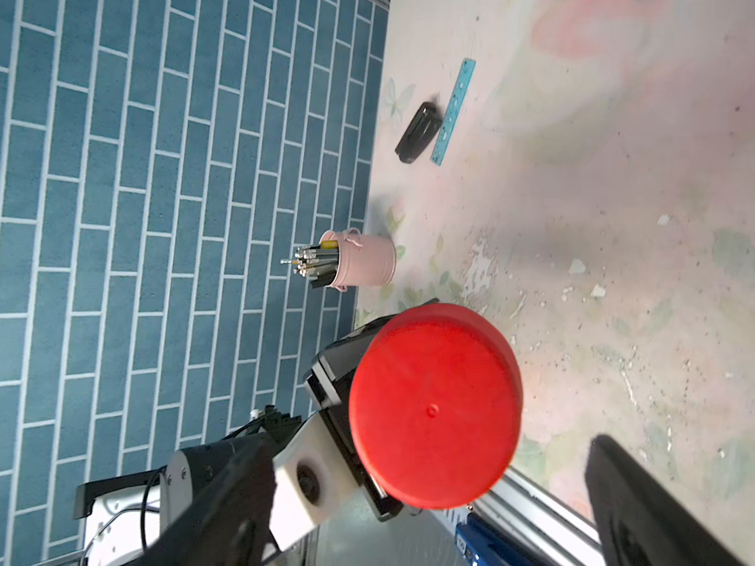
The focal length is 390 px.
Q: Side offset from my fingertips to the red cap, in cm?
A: 0.5 centimeters to the right
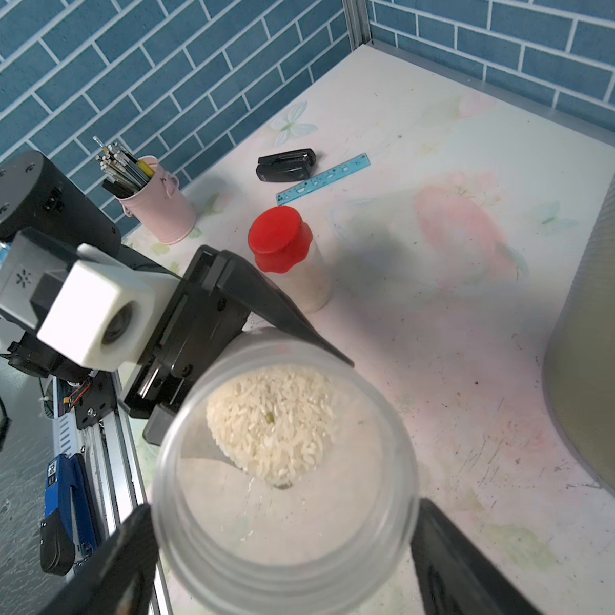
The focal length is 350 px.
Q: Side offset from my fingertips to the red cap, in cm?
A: 0.5 centimeters to the right
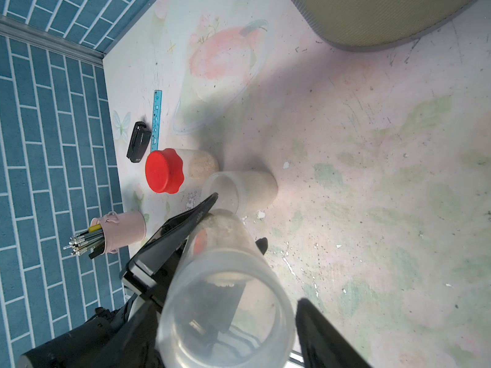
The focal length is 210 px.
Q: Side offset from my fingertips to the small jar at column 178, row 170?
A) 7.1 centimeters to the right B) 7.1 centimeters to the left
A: B)
